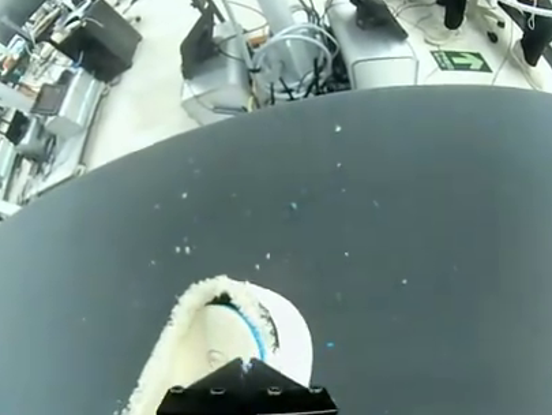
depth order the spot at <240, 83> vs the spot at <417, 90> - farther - The spot at <240, 83>
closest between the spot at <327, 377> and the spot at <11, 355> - The spot at <327, 377>
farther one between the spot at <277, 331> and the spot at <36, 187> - The spot at <36, 187>
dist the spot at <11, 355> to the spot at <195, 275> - 373 mm
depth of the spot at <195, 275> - 193 mm
